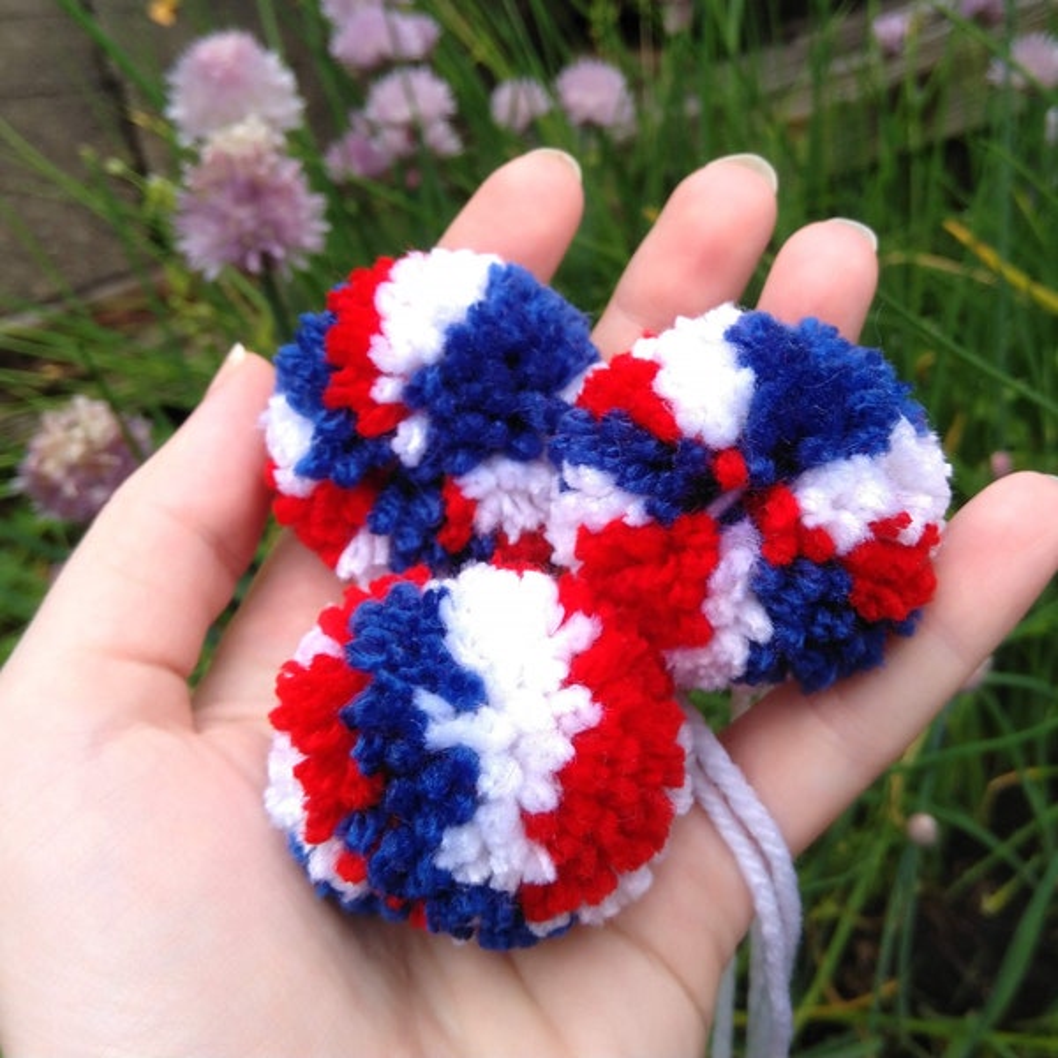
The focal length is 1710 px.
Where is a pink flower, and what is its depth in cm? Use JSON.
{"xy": [247, 205], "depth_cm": 31.2}
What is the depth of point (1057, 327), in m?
0.35
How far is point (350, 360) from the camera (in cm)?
25.6
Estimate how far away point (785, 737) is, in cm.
26.8
